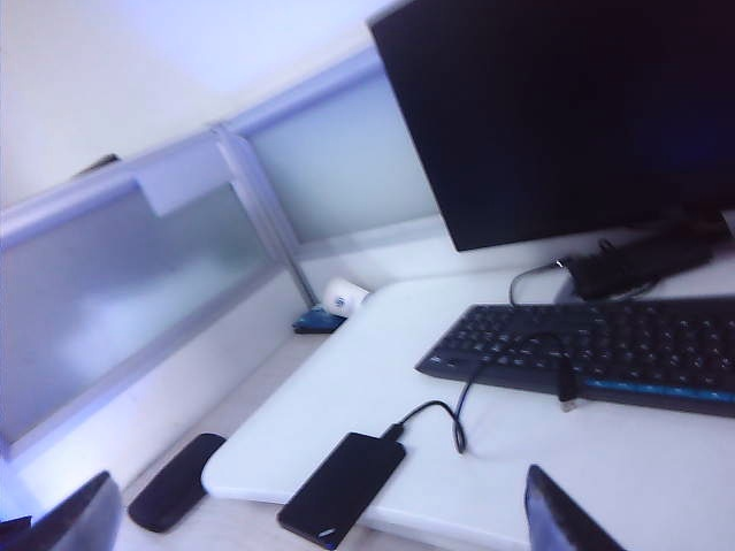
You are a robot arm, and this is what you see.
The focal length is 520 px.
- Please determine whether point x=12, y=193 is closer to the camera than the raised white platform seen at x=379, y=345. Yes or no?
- No.
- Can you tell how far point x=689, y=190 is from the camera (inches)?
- 20.4 inches.
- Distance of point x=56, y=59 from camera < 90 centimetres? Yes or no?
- No.
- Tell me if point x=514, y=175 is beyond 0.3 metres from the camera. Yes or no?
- Yes.
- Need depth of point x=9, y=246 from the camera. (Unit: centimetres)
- 74.3 centimetres.
